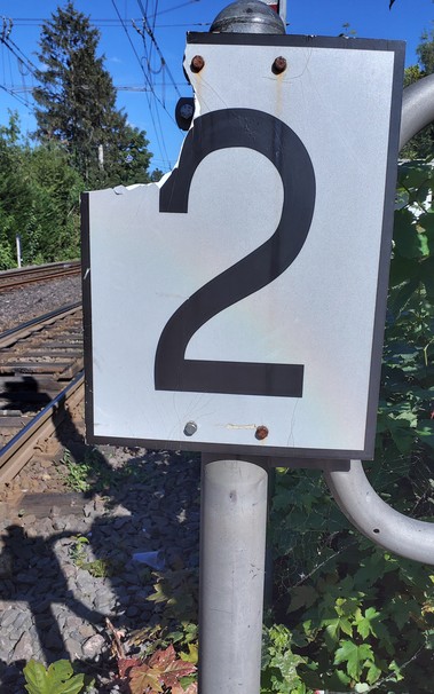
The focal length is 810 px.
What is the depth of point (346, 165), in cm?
74.8
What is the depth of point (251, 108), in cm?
74.2
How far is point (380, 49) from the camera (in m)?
0.74
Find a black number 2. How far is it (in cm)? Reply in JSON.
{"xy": [246, 267], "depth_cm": 76.7}
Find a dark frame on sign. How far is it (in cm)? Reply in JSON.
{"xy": [380, 280], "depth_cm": 76.1}
